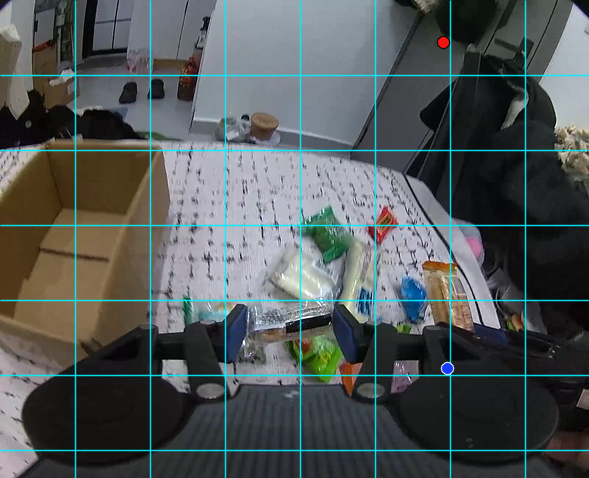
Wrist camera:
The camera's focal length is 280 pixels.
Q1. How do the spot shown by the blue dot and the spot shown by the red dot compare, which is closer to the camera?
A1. The spot shown by the blue dot is the nearer one.

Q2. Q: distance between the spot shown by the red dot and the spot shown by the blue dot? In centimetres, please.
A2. Looks like 133.4 cm.

